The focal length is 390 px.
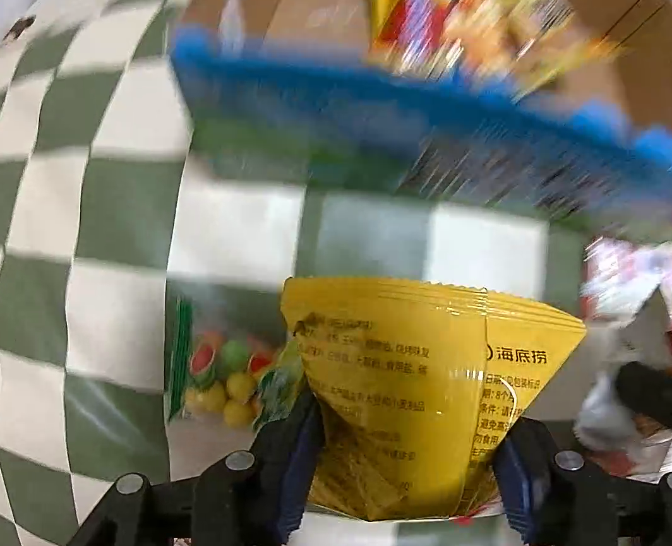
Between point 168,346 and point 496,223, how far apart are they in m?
0.223

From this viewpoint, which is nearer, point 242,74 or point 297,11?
point 242,74

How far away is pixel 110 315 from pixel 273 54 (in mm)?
181

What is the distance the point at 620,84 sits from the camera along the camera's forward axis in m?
0.248

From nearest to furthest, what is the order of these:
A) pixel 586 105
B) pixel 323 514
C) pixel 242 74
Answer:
pixel 242 74 < pixel 323 514 < pixel 586 105

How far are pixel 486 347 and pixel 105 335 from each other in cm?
22.7

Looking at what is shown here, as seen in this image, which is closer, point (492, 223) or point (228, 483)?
point (228, 483)

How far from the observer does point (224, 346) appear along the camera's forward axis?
0.725ft

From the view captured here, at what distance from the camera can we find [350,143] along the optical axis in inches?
7.68

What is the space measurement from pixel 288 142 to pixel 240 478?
172mm

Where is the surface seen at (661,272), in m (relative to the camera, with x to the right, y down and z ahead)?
(0.267, -0.002, 0.239)

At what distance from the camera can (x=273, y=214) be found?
23.0cm

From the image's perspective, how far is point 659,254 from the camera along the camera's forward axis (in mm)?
241

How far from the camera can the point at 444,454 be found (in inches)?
3.51

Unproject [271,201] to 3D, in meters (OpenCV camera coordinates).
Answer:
(-0.040, -0.043, 0.231)

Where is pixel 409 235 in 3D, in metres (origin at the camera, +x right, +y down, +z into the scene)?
(0.045, -0.023, 0.234)

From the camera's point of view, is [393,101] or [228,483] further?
[393,101]

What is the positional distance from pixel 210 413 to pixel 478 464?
0.174m

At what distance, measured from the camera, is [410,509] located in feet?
0.307

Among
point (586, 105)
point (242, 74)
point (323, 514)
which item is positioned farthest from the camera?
point (586, 105)

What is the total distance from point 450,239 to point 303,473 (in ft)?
0.595

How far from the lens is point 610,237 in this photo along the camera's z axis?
241 millimetres

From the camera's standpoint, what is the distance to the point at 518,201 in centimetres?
22.3
